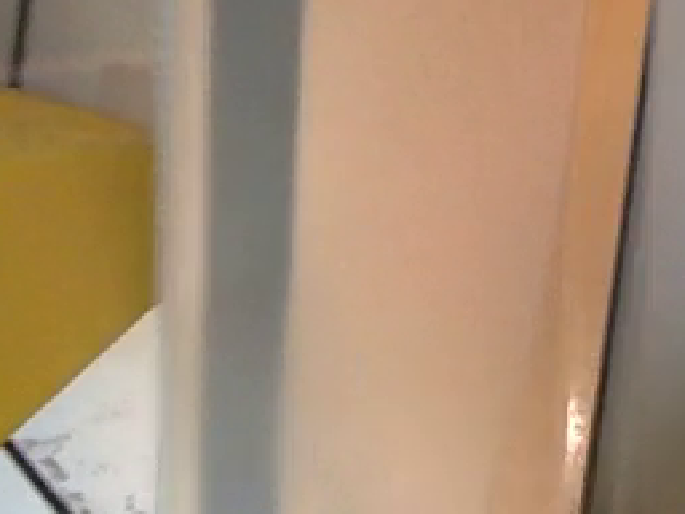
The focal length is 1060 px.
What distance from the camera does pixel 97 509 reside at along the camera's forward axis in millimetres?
169

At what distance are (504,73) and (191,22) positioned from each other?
0.047 metres

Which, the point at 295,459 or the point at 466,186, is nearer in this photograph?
the point at 466,186

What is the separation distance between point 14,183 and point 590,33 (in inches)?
2.49

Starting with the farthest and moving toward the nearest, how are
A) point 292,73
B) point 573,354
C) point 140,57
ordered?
1. point 140,57
2. point 292,73
3. point 573,354

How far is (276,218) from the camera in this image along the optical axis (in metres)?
0.122

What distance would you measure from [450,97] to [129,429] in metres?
0.081

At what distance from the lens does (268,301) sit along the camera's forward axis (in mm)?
126

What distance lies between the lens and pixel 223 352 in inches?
5.31

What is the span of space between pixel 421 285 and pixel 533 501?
0.024 metres

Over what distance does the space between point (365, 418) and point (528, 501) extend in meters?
0.024

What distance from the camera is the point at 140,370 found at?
0.154m

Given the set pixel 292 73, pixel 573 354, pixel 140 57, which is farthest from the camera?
pixel 140 57

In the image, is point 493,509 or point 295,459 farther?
point 295,459

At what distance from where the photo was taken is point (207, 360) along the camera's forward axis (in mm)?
138

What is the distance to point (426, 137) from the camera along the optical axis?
10.4 centimetres

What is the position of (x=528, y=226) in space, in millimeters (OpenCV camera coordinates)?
(17, -3, 95)

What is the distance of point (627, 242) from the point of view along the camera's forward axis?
0.089 meters

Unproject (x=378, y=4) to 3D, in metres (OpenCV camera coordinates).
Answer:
(0.004, -0.025, 0.106)

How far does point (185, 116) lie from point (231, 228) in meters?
0.015

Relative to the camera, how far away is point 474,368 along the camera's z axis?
10.2 cm

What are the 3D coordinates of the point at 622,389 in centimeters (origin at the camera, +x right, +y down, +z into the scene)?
(2.4, 1.2, 9.0)
